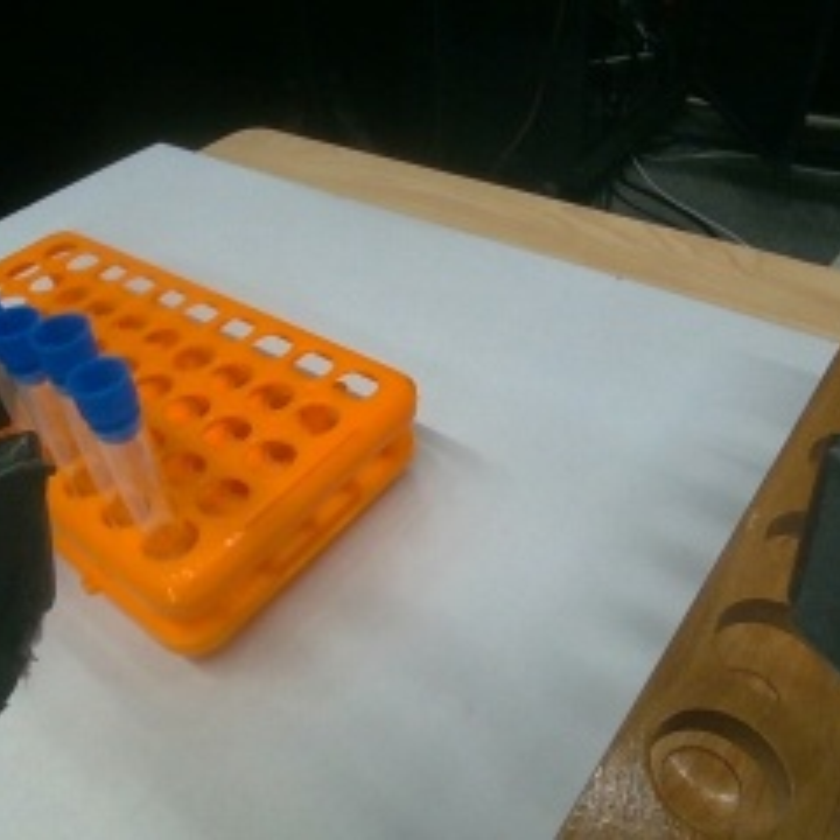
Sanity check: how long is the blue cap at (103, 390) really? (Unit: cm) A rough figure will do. 2 cm
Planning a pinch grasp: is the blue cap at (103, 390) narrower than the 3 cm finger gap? yes
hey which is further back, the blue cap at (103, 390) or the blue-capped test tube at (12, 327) the blue-capped test tube
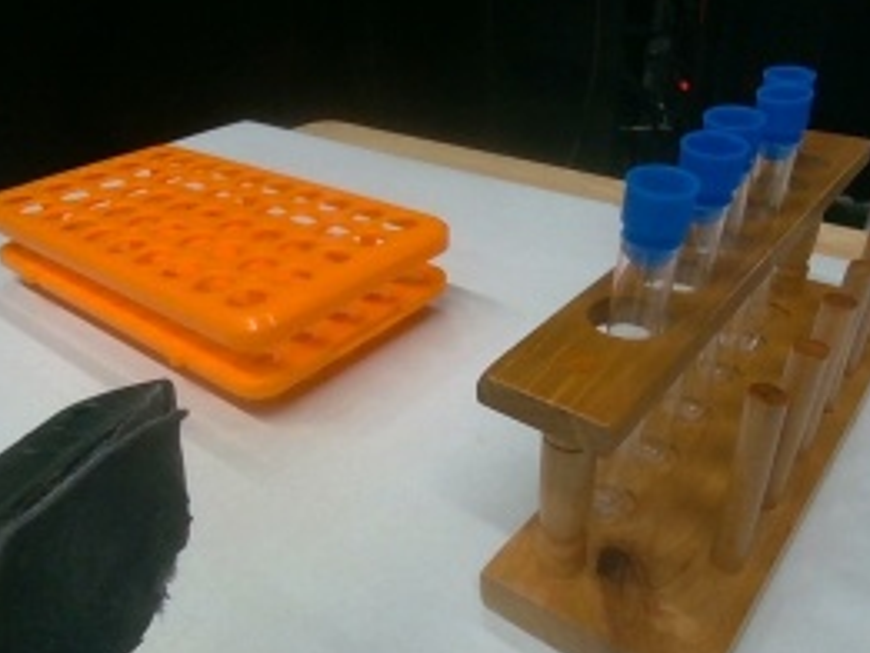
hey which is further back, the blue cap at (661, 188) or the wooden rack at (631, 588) the wooden rack
